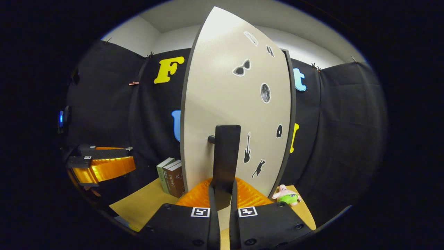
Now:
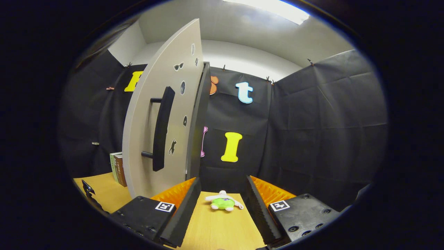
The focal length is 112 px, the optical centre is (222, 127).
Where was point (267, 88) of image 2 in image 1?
[315, 75]
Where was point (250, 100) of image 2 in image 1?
[304, 87]
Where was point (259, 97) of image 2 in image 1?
[310, 84]
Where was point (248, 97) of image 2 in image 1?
[302, 84]
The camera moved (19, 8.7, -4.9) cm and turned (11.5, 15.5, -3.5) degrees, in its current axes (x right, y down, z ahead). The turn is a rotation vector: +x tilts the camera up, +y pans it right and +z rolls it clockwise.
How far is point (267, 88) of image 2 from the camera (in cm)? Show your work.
Same point in image 1: (315, 75)
Lens distortion: too large to triangulate
Depth ≈ 86.1 cm
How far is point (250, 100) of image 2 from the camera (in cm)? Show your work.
Same point in image 1: (304, 87)
Lens distortion: too large to triangulate
Depth ≈ 82.1 cm
